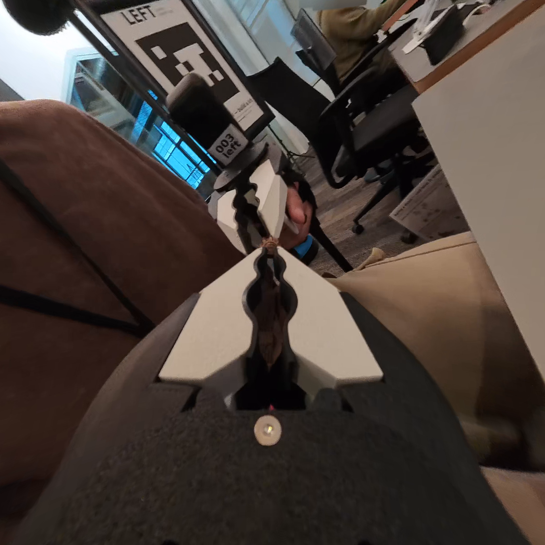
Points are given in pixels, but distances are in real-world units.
[request] What's the as-the-crow-flies distance from the spot at pixel (344, 394) to the spot at pixel (217, 16)? A rough figure will do. Write numbers in words.
[reply] Five thousand eight hundred twenty-two millimetres
[request] Which is farther away in this picture, the spot at pixel (501, 38) or the spot at pixel (427, 215)?
[reply] The spot at pixel (427, 215)
[request] Give me the depth of the spot at pixel (435, 344). A rough figure will do. Write numbers in words.
[reply] Two hundred eight millimetres
[request] Report the depth value at the spot at pixel (231, 48). A rough figure will do. Write numbers in words.
[reply] Three thousand nine hundred fifty-seven millimetres
